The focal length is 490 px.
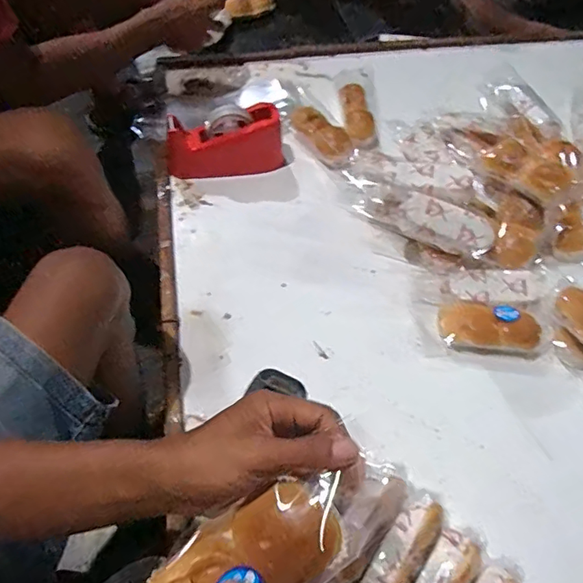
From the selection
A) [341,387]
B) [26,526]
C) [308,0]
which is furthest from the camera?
[308,0]

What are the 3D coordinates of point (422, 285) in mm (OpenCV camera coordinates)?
(202, -9, 764)

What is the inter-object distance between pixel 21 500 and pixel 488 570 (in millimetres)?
464

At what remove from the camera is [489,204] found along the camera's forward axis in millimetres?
809

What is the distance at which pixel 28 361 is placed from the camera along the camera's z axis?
458 mm

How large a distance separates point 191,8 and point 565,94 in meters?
0.818

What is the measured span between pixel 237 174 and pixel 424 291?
15.63 inches

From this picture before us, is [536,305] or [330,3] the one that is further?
[330,3]

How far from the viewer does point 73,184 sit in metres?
0.589

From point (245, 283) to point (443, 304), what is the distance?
1.000ft

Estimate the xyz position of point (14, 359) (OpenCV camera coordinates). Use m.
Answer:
(-0.255, 0.063, 0.455)

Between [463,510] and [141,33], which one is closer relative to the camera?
[463,510]

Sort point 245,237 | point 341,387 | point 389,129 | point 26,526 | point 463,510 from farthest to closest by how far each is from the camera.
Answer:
1. point 389,129
2. point 245,237
3. point 341,387
4. point 463,510
5. point 26,526

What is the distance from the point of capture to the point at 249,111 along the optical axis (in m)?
0.837

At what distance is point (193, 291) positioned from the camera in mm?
758

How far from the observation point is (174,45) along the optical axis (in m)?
0.927

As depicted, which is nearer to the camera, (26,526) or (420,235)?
(26,526)

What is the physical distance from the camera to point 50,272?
49.7 cm

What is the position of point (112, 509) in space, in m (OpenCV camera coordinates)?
(-0.120, 0.147, 0.332)

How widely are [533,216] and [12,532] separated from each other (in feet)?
2.458

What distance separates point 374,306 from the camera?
0.755m

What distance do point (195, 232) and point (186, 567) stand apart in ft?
1.877

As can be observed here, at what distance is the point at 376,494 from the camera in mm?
552
